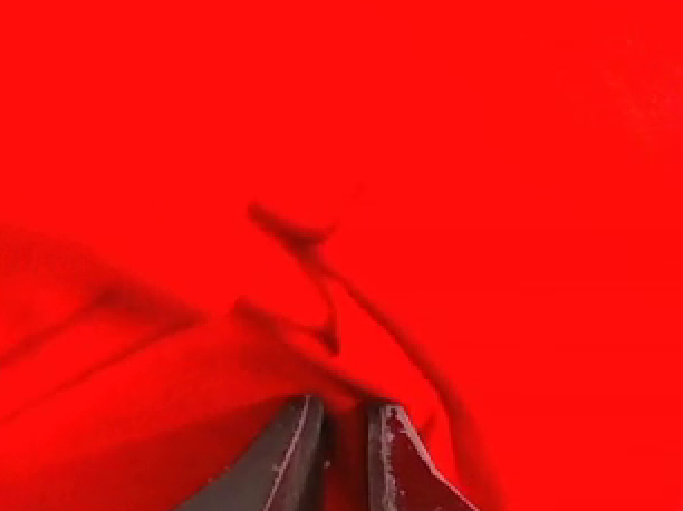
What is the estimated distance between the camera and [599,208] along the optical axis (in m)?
0.16

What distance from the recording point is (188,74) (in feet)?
0.44

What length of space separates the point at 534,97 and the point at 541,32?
0.037 ft

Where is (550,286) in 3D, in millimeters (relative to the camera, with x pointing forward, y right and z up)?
(160, 39, -6)

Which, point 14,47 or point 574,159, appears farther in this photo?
point 574,159

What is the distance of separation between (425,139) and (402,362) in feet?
0.13

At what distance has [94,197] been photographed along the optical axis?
0.13 m

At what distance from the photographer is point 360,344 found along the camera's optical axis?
147 mm

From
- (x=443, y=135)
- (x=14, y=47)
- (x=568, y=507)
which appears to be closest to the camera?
(x=14, y=47)

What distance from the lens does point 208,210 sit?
0.13 m

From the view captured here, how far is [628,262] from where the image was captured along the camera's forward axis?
165 millimetres

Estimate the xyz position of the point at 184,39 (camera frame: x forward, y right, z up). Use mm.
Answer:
(135, -24, 33)

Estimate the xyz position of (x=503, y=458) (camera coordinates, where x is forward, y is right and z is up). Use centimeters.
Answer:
(16.3, 3.1, -3.9)

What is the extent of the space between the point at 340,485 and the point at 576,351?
5.2 centimetres

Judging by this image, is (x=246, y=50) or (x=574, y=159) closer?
(x=246, y=50)

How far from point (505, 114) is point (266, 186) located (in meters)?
0.05

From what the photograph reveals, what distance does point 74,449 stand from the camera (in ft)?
0.44

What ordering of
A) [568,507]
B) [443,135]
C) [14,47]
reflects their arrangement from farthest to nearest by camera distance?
[568,507]
[443,135]
[14,47]

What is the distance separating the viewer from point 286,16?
0.457 ft

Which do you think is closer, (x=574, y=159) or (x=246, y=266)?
(x=246, y=266)

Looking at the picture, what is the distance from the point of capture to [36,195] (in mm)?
126

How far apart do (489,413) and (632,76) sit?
0.225 ft

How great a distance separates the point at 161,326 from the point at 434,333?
47 mm
